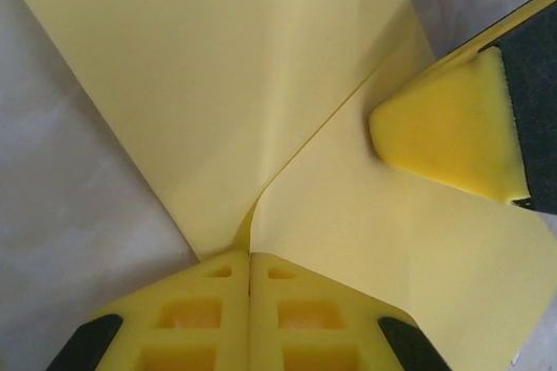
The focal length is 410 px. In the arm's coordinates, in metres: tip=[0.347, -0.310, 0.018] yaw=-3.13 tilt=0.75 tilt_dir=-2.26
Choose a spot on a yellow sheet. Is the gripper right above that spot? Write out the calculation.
Yellow sheet: at (219, 6)
Where the gripper would land: (244, 272)
Offset right in the picture ~ -0.008 m
Offset up in the picture ~ 0.062 m
Picture right, in the arm's axes = (cos(yaw), sin(yaw)) = (cos(-3.13), sin(-3.13)) = (-1.000, -0.012)
Picture up, in the arm's axes = (-sin(yaw), cos(yaw)) = (0.012, -1.000)
Move = offset right * picture right + offset up * picture up = -0.008 * (-1.000, -0.012) + 0.062 * (0.012, -1.000) = (0.009, -0.062) m
New position = tip + move = (0.347, -0.310) + (0.009, -0.062) = (0.356, -0.372) m
Length of the move = sqrt(0.009**2 + (-0.062)**2) = 0.063 m
Lined up (within 0.02 m)? 0.063 >= 0.02, so no
